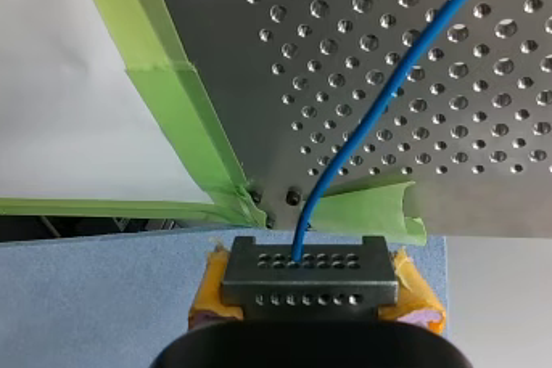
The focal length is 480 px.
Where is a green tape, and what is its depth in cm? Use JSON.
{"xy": [364, 211], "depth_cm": 32.5}
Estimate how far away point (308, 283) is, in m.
0.11
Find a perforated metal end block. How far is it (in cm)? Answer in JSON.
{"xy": [337, 286], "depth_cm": 11.1}
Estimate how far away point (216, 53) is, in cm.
25.9
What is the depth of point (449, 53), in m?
0.23
